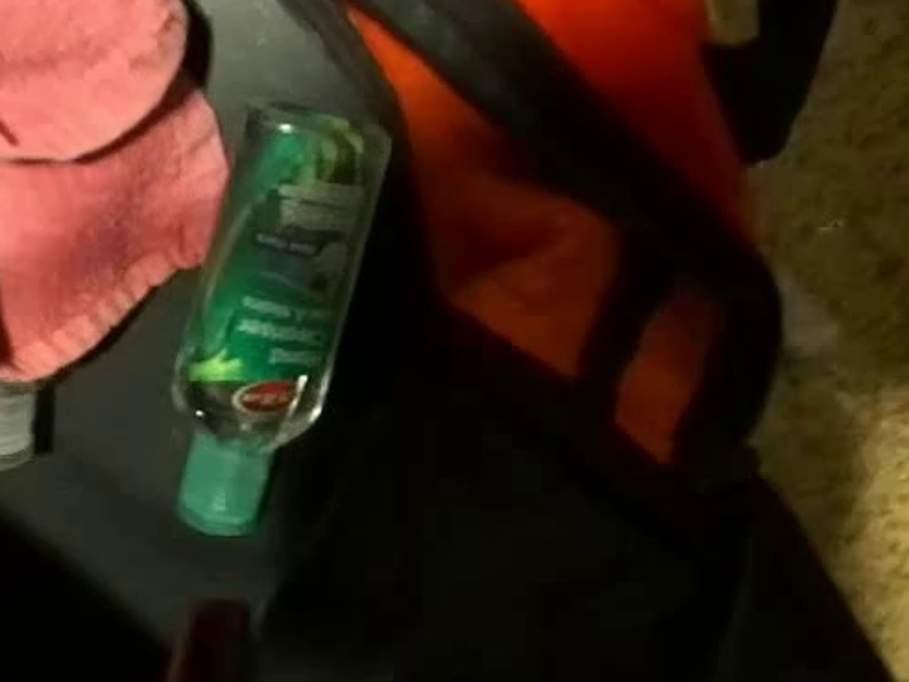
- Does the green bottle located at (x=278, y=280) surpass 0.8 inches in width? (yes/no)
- yes
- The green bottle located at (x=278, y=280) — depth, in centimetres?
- 33.5 centimetres
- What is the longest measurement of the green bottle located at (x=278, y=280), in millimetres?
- 115 millimetres
